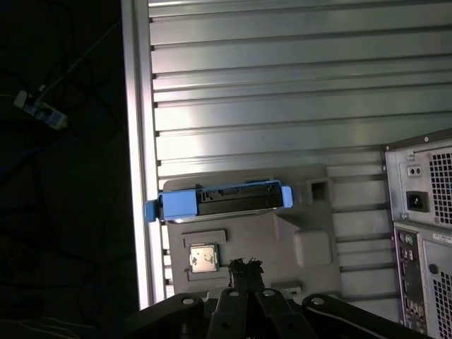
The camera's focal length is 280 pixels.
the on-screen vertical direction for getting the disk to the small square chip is down
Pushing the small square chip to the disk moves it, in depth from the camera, closer
